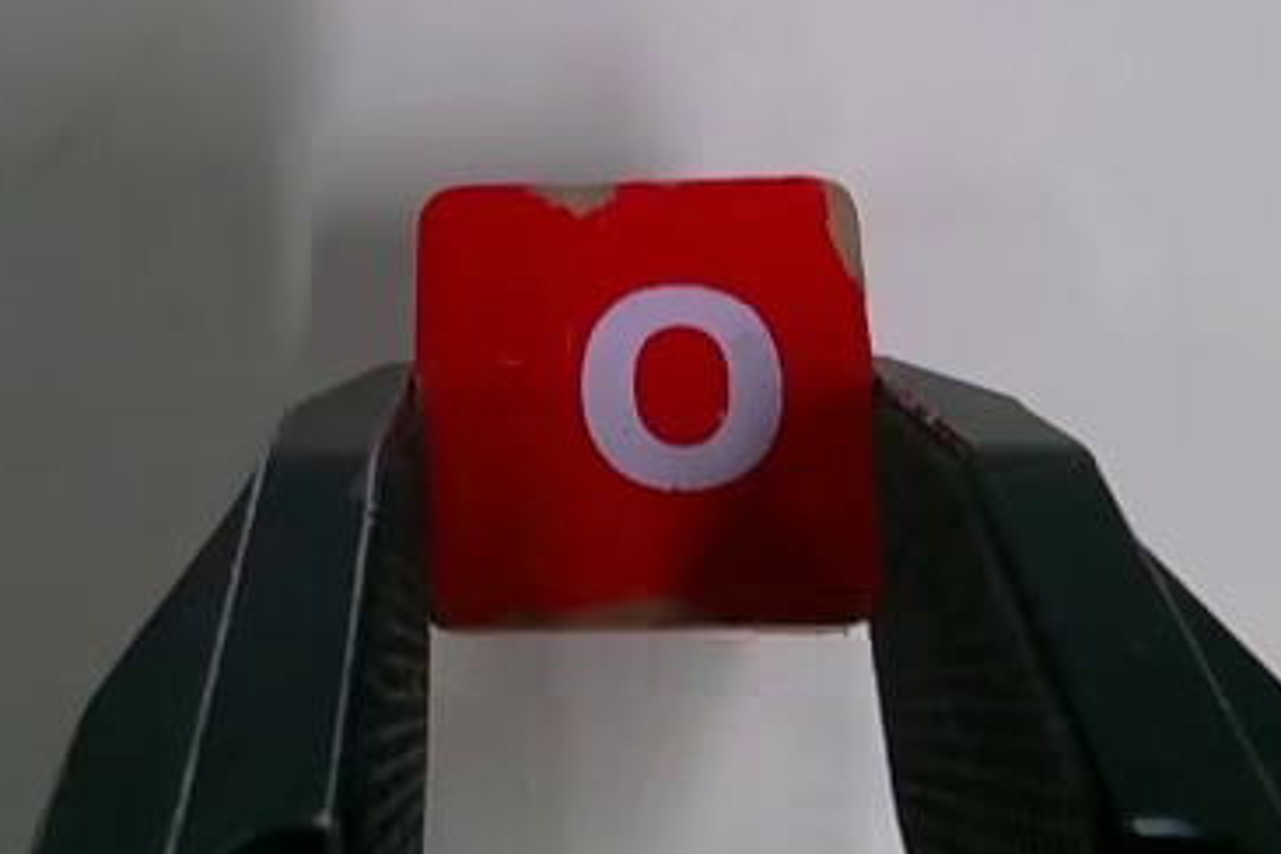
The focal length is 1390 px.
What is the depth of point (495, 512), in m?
0.09
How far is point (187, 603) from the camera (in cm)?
6.8
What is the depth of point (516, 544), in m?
0.09
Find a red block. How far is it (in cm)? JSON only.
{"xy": [649, 376], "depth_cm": 9.5}
